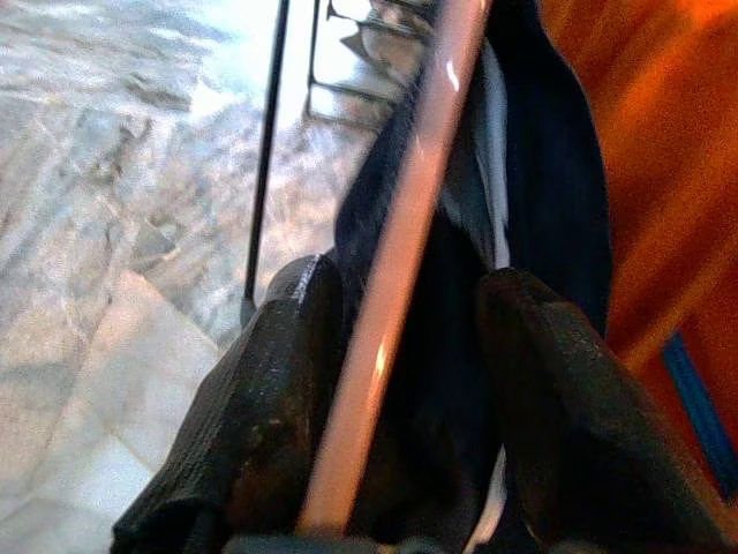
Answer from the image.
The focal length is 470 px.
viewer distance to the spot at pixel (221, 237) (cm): 98.9
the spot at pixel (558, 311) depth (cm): 7.4
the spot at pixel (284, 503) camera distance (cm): 5.8
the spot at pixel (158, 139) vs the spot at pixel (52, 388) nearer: spot at pixel (52, 388)
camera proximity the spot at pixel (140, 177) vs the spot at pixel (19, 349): spot at pixel (19, 349)
